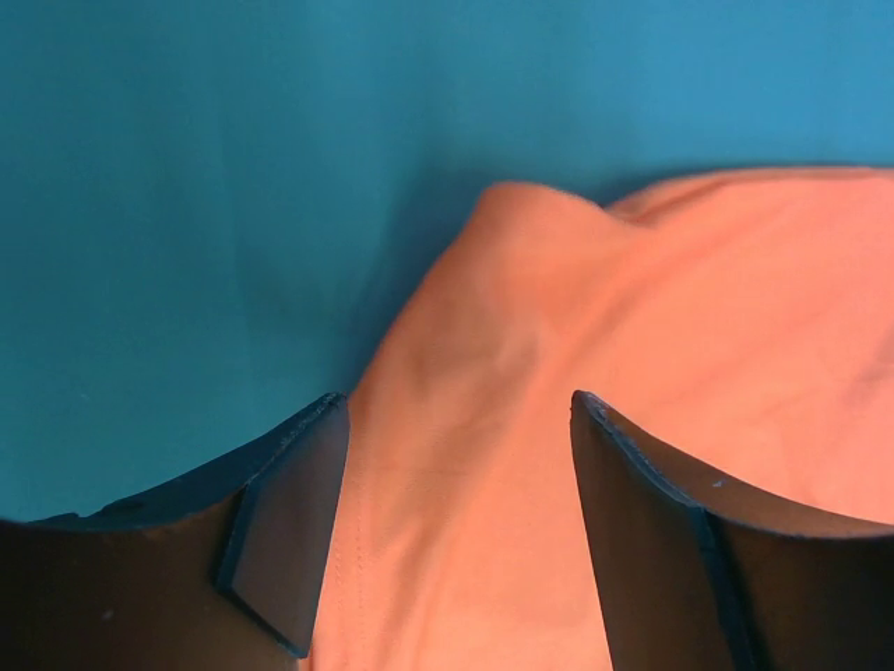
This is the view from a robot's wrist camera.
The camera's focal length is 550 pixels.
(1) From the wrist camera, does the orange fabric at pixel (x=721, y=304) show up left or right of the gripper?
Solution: right
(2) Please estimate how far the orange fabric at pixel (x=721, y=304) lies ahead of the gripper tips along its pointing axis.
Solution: 0.070 m
